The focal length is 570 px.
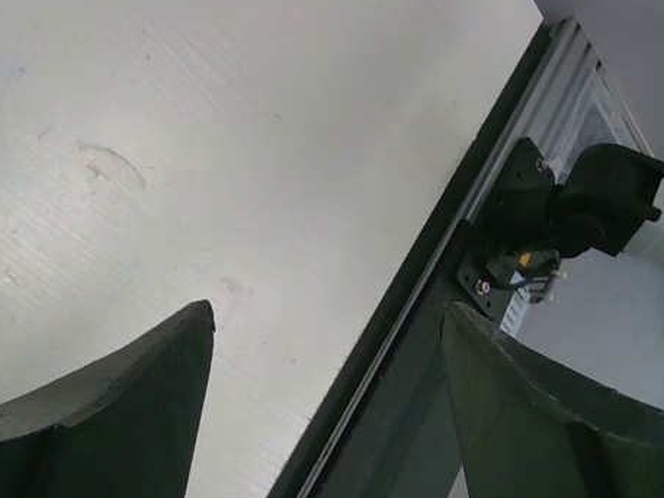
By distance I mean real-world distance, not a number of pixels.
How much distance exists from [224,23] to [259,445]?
30.1cm

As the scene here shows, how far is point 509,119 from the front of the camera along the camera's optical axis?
61.3 centimetres

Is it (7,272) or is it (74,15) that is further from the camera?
(74,15)

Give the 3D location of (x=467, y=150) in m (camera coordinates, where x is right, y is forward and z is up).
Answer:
(0.133, 0.561, 0.097)

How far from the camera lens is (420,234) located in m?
0.519

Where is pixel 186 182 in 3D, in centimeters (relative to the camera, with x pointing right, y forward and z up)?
(-9.7, 38.2, 4.5)

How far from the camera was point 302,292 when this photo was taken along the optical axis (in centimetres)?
43.2

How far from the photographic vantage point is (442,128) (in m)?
0.541

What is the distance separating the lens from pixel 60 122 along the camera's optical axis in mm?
335

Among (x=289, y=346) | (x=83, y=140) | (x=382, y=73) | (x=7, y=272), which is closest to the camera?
(x=7, y=272)

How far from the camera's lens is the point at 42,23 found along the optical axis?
332 millimetres

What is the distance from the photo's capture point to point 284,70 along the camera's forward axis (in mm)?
435

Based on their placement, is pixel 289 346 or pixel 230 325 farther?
pixel 289 346

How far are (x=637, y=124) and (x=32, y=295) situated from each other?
770 mm

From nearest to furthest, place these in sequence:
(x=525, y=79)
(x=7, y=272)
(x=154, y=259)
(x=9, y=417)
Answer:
(x=9, y=417) < (x=7, y=272) < (x=154, y=259) < (x=525, y=79)

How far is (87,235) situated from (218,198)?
0.299ft

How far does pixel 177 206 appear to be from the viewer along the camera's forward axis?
0.376m

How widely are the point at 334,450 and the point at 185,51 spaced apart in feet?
1.031

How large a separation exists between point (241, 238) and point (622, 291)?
21.52 inches

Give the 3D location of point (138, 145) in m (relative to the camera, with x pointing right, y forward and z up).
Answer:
(-0.123, 0.363, 0.066)

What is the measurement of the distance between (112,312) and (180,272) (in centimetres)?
5.0

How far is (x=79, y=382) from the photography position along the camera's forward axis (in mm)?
91

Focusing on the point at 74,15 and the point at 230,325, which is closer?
the point at 74,15
